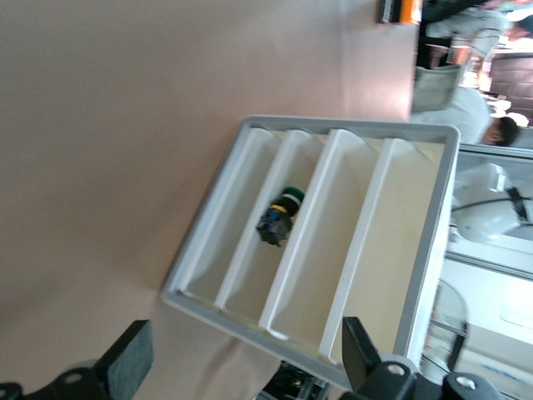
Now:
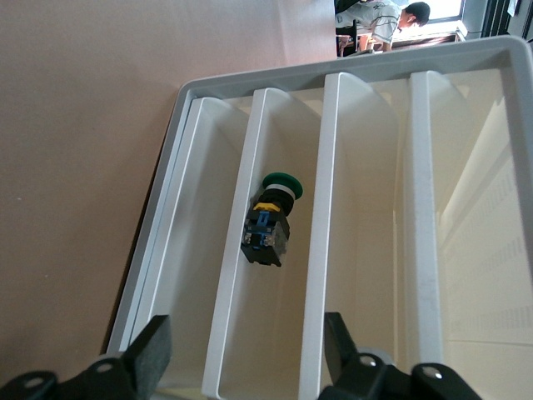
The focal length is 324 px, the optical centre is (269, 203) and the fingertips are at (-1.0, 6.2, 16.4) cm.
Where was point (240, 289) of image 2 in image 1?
[252, 255]
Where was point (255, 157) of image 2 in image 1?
[277, 175]
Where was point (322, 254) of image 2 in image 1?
[295, 243]
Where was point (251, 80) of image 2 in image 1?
[288, 123]
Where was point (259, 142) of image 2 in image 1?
[283, 165]
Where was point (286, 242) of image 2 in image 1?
[286, 233]
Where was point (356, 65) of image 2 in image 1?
[352, 126]
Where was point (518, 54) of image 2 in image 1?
[451, 139]
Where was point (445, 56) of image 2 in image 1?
[411, 131]
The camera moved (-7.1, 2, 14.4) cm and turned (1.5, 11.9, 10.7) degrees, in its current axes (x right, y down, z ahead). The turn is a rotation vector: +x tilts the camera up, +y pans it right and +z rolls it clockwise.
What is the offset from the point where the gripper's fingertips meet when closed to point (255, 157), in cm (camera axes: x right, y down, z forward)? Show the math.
Match in image 1: (277, 175)
Lens distortion: small
Corrected for the turn = (277, 175) rotated by (-1.5, -11.9, -10.7) degrees = (205, 188)
Shift in x = 205 - 255 = -50 px
Pixels from centre = 205 - 269 = -64 px
Depth = (focal length · move right - pixels from centre · move ahead) / shift = (324 · (-7.1) - (-64) · 14.4) / (-50) = (-2300.4 - (-921.6)) / (-50) = -1378.8 / (-50) = 27.6 cm
Right of the camera = (x - centre x) · depth / focal length = (255 - 269) · 27.6 / 324 = -1.2 cm
Down from the camera = (y - centre y) · depth / focal length = (157 - 203) · 27.6 / 324 = -3.9 cm
Offset = (right, down, depth) - fingertips = (-1.2, -3.9, 27.6) - (-1.0, 6.2, 16.4) = (-0.2, -10.1, 11.2) cm
Between the fingers? no
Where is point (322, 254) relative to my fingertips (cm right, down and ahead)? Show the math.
Match in image 1: (295, 243)
Lens distortion: small
Corrected for the turn = (295, 243) rotated by (-1.5, -11.9, -10.7) degrees = (236, 252)
Shift in x = 236 - 322 = -86 px
Pixels from centre = 236 - 269 = -33 px
Depth = (focal length · move right - pixels from centre · move ahead) / shift = (324 · (-7.1) - (-33) · 14.4) / (-86) = (-2300.4 - (-475.2)) / (-86) = -1825.2 / (-86) = 21.2 cm
Right of the camera = (x - centre x) · depth / focal length = (322 - 269) · 21.2 / 324 = 3.5 cm
Down from the camera = (y - centre y) · depth / focal length = (254 - 203) · 21.2 / 324 = 3.3 cm
Offset = (right, down, depth) - fingertips = (3.5, 3.3, 21.2) - (-1.0, 6.2, 16.4) = (4.5, -2.9, 4.8) cm
Between the fingers? no
